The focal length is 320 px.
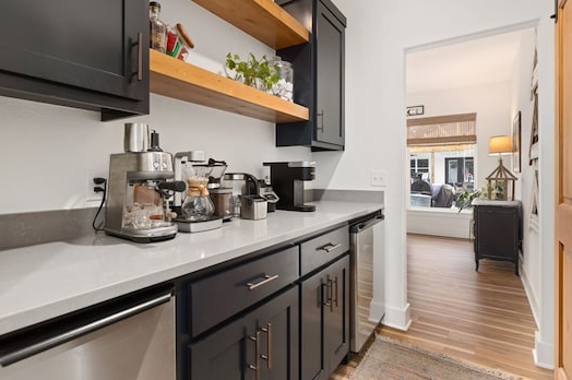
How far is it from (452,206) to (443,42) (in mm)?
4397

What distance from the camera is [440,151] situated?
616cm

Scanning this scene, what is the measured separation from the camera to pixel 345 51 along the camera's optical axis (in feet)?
8.72

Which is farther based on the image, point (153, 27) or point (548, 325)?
point (548, 325)

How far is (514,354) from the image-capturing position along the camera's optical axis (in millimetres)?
2083

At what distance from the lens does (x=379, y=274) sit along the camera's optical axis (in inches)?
97.0

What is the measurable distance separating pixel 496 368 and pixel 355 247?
111 cm

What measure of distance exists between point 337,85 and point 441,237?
13.8ft

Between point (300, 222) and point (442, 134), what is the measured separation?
17.7 ft

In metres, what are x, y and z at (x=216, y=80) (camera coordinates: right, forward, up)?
(-0.32, 1.46, 0.50)

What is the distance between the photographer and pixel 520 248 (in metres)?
3.88

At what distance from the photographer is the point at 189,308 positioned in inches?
35.1

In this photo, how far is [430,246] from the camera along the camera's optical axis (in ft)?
16.4

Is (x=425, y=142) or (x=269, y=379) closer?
(x=269, y=379)

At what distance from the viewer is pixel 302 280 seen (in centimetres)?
141

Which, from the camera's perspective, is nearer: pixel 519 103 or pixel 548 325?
pixel 548 325

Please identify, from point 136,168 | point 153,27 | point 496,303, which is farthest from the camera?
point 496,303

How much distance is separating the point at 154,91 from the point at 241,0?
27.0 inches

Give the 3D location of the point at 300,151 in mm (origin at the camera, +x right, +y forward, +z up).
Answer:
(125, 2701, 330)

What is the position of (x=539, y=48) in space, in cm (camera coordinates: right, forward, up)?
(160, 200, 90)

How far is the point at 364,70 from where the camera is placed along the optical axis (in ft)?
8.47

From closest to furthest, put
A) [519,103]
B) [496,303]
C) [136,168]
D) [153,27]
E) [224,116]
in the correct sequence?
[136,168] < [153,27] < [224,116] < [496,303] < [519,103]

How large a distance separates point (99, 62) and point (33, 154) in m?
0.42
